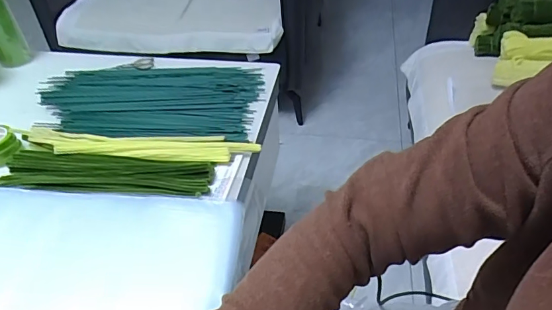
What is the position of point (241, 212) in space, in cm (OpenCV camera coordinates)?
(-4.6, 7.9, 58.3)

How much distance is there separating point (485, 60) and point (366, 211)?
109.3cm

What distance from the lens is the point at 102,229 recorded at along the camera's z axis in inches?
22.52

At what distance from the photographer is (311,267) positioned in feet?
1.07

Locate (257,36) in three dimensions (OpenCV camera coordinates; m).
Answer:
(-0.059, -0.399, 1.470)

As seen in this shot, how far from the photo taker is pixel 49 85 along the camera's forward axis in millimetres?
856

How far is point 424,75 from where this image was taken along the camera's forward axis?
1270 millimetres

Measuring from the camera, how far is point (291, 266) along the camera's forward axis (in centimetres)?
33.0

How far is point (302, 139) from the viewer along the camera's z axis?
1.62 meters

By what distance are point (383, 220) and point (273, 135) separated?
4.264 feet

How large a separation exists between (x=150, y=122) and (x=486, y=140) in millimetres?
590

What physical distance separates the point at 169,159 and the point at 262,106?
0.692 ft

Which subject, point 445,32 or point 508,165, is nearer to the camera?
point 508,165

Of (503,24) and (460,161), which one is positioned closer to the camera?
(460,161)

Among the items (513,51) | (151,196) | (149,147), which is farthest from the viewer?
(513,51)

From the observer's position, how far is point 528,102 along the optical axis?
26.8 cm

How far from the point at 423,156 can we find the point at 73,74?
2.638 feet

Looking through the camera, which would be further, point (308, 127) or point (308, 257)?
point (308, 127)

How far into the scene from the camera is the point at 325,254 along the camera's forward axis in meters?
0.33

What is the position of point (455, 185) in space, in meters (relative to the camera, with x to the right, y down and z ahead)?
(0.124, 0.021, 0.289)

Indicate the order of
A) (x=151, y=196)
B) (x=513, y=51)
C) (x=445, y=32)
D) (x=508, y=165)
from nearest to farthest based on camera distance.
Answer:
(x=508, y=165), (x=151, y=196), (x=513, y=51), (x=445, y=32)

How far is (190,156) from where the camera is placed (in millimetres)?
657

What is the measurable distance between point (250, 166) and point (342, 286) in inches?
13.80
